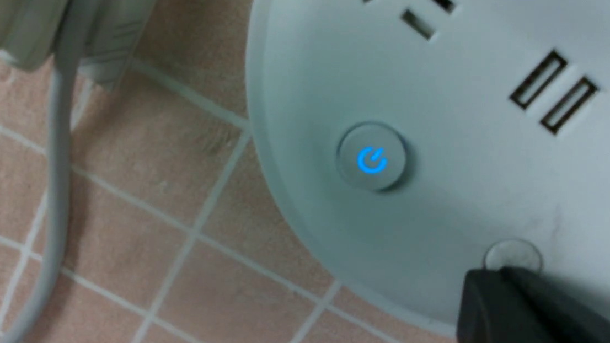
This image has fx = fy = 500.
The surface at (346, 33) is how far from the camera in metres? Digits only.
=> 0.113
What's the depth of the surface at (13, 264) in this frame in metres? Digits only.
=> 0.174
What is the distance between the camera and the surface at (55, 272) in metres? Digits only.
=> 0.171
How far back from the lens is the surface at (71, 252) in metres? Digits only.
=> 0.169
quick check: the surface at (279, 101) or the surface at (111, 288) closer to cam?
=> surface at (279, 101)
What distance separates the surface at (235, 193) from the camera in metres? Digits only.
=> 0.155
If you stretched a string from the surface at (235, 193) straight to the surface at (346, 33), how long would it be in metres? Digits only.
=> 0.064
